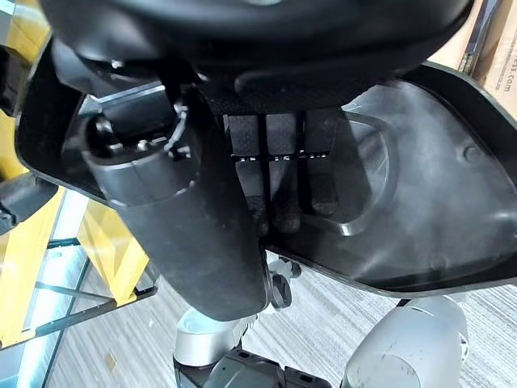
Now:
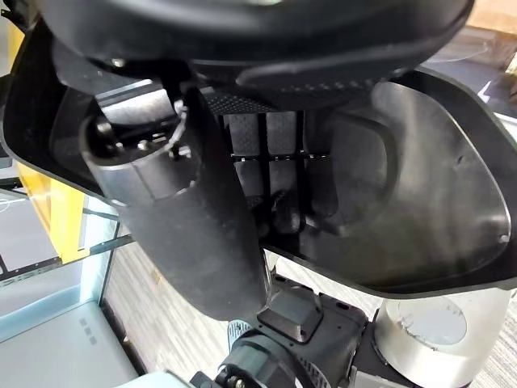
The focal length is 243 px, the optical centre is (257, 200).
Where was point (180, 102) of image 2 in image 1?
on the gripper
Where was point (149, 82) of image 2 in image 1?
moved
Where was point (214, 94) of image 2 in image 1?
on the gripper
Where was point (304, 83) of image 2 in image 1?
on the gripper
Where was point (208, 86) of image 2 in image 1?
on the gripper
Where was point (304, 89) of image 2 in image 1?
on the gripper
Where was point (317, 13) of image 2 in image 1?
on the gripper
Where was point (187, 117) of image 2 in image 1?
on the gripper
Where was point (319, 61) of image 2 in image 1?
on the gripper
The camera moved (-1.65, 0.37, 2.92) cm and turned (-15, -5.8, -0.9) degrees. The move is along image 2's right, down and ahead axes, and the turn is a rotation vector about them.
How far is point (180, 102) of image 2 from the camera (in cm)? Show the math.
In image 1: it moves with the camera, so can't triangulate
Depth: about 5.8 cm
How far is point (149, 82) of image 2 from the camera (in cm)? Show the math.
In image 1: it moved, so can't triangulate
Depth: about 5.6 cm
